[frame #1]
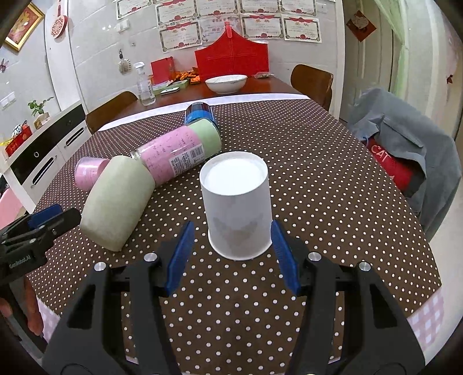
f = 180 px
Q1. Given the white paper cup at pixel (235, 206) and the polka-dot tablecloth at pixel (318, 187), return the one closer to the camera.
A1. white paper cup

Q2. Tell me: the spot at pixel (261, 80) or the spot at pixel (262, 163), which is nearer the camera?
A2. spot at pixel (262, 163)

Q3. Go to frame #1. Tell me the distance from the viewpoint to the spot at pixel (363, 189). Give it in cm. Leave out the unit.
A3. 21.3

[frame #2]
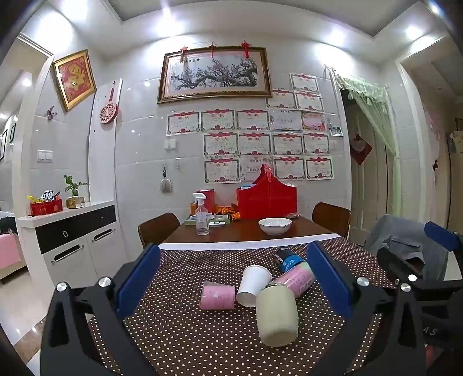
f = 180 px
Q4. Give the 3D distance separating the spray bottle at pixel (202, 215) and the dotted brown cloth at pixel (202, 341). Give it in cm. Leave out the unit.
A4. 69.7

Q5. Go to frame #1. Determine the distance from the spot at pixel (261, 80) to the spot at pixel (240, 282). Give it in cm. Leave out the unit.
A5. 89.6

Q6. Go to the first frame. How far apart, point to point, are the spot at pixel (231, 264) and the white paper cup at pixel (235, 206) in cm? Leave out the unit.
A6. 7.7

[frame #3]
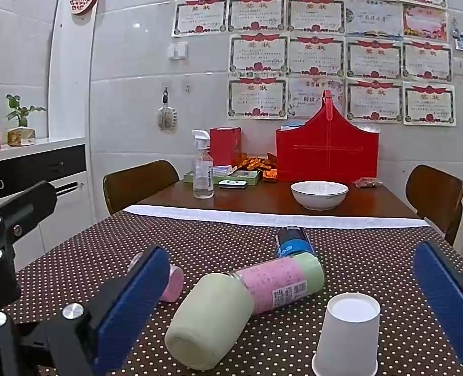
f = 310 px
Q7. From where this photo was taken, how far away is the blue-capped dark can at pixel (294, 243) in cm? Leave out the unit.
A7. 49.3

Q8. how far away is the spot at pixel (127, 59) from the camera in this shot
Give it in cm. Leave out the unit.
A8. 149.6

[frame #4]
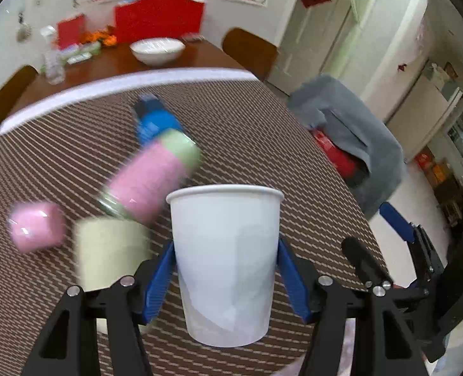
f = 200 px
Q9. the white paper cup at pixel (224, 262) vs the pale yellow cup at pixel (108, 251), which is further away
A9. pale yellow cup

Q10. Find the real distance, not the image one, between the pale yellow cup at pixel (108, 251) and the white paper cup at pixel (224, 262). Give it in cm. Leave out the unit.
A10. 12.1

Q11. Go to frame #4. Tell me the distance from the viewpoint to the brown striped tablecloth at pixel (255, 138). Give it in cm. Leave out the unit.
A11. 37.1

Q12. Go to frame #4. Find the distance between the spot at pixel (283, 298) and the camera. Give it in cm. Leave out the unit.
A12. 22.0

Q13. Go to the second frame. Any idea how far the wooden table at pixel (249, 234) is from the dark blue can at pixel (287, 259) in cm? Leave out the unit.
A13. 42.8

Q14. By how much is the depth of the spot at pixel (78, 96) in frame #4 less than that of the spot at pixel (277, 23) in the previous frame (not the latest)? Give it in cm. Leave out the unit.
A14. 93.6

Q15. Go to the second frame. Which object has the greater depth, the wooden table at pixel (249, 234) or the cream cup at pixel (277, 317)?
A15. wooden table

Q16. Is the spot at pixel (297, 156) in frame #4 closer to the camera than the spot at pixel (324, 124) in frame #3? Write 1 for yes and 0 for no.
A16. 1

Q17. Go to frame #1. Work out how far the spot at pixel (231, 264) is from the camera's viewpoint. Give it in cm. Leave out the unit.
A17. 16.5

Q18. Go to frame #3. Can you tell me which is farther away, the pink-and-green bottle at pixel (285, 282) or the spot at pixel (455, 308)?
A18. pink-and-green bottle at pixel (285, 282)

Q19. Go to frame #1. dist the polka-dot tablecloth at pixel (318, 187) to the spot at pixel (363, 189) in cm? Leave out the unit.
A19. 7.7

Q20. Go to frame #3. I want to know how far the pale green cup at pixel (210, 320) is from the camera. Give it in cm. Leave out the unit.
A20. 30.5

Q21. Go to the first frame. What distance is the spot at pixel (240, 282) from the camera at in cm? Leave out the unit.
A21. 14.9

